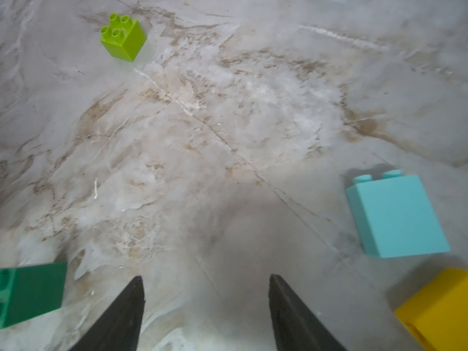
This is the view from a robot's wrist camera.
Q1. I need to center on the light blue brick at pixel (397, 224). Shift left or right?
A1. Should be right.

Q2. Where is the light blue brick at pixel (397, 224) vertically relative to where my hand is pointing, in the wrist camera image (cm)?
A2. Nudge it 1.8 centimeters up.

Q3. From the tips of the fingers, how far forward along the approach axis is the light blue brick at pixel (397, 224) (cm)?
A3. 2.2 centimeters forward.

